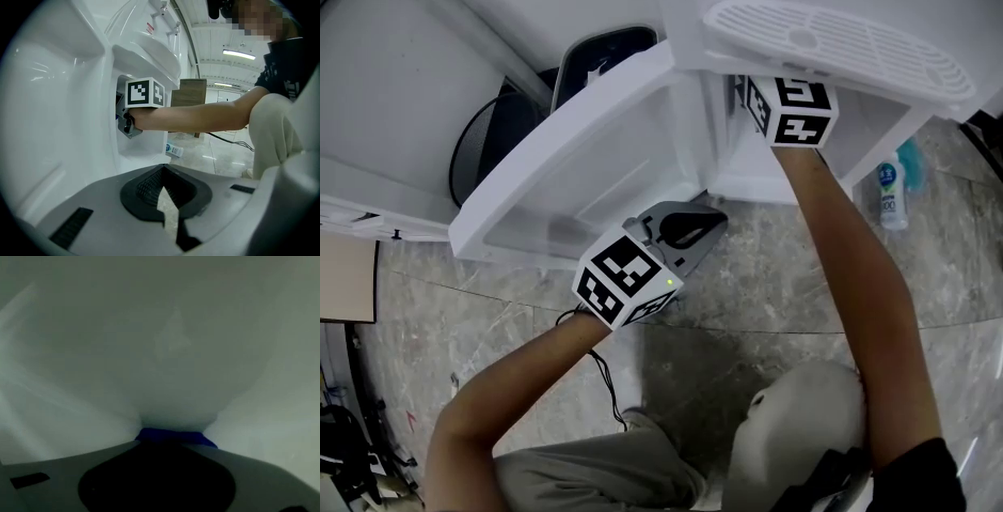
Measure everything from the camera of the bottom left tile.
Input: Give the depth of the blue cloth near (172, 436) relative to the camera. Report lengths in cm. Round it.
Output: 11 centimetres.
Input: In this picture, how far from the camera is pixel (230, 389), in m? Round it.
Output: 0.08 metres.
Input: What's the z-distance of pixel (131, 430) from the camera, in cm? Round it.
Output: 10 centimetres.
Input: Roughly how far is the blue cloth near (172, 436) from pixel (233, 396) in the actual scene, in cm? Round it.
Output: 6 centimetres.
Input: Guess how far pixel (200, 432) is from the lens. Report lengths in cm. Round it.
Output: 11 centimetres.
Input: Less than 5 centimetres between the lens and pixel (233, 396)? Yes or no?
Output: No.
